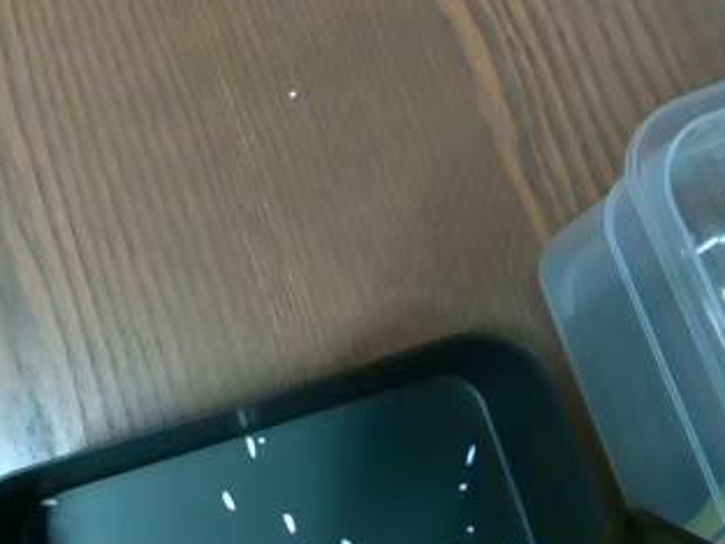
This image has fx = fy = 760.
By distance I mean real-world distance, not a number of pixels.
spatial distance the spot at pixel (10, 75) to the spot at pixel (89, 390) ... 12.6 centimeters
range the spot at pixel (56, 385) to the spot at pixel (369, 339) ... 11.3 centimeters
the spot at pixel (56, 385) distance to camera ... 25.4 centimeters
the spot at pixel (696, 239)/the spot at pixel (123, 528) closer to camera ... The spot at pixel (123, 528)
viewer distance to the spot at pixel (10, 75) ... 27.5 centimeters
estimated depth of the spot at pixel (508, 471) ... 27.0 centimeters
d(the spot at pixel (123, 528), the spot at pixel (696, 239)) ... 23.0 centimeters
